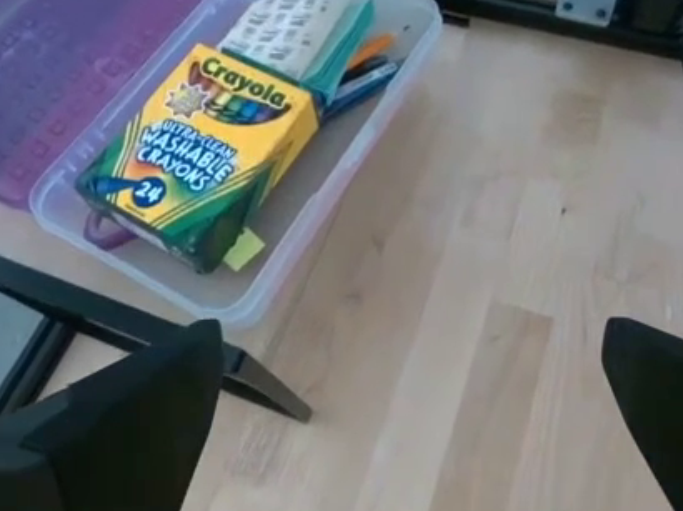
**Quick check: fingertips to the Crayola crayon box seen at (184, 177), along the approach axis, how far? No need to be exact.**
Estimated 147 mm.

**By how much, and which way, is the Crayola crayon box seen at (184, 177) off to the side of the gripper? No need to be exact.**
Roughly 95 mm left for the Crayola crayon box seen at (184, 177).

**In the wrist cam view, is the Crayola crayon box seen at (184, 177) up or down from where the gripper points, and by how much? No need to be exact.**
Estimate: 3 mm up.

